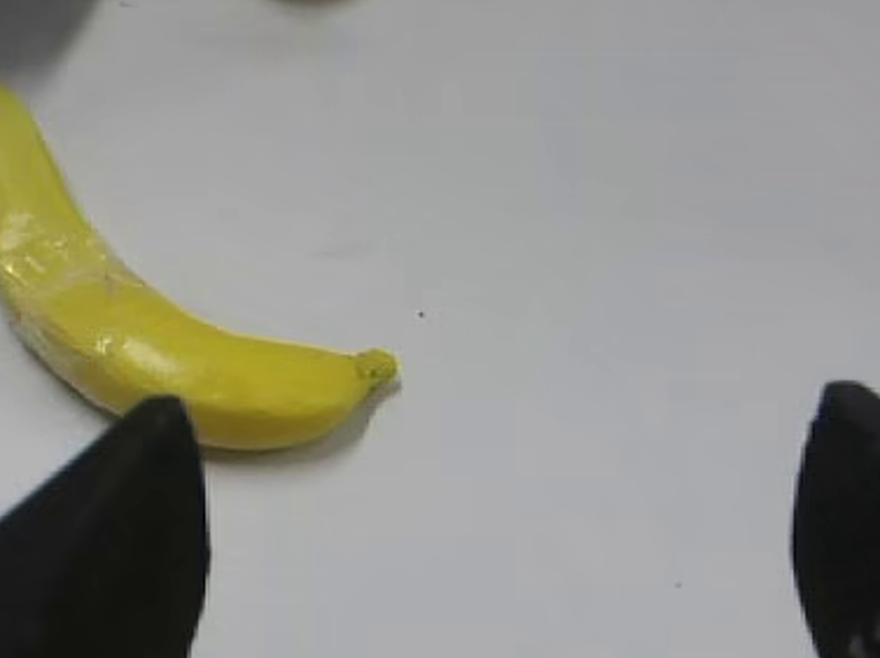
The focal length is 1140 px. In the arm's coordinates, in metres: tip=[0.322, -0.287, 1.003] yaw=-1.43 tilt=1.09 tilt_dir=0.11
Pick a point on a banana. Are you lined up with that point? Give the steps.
Banana: at (96, 311)
Going straight down, the gripper lands: below the picture
Error right in the picture ≈ -0.113 m
Error up in the picture ≈ 0.153 m
Picture right, in the arm's axes = (cos(yaw), sin(yaw)) = (cos(-1.43), sin(-1.43)) = (0.140, -0.990)
Picture up, in the arm's axes = (-sin(yaw), cos(yaw)) = (0.990, 0.140)
Move = error right · picture right + error up · picture up = -0.113 · (0.140, -0.990) + 0.153 · (0.990, 0.140) = (0.136, 0.133) m
New position = tip + move = (0.322, -0.287) + (0.136, 0.133) = (0.458, -0.154) m
Distance to move = √(0.136² + 0.133²) = 0.190 m
Lined up (within 0.02 m)? 0.190 ≥ 0.02, so no
